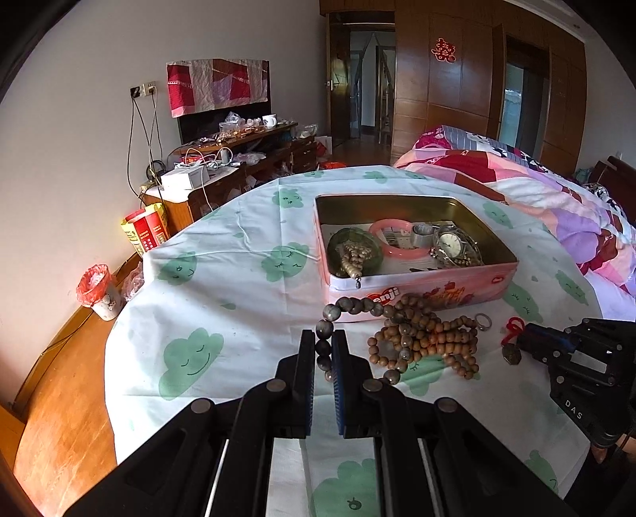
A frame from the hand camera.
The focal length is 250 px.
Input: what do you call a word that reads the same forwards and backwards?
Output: it's called a palindrome.
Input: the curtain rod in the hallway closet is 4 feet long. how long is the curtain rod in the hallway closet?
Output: 4 feet
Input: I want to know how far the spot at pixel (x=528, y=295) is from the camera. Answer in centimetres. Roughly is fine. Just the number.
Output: 20
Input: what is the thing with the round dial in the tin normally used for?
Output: telling the time
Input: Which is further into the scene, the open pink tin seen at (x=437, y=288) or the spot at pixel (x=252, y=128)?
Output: spot at pixel (x=252, y=128)
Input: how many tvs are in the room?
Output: there's one tv.
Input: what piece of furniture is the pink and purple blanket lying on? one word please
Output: bed
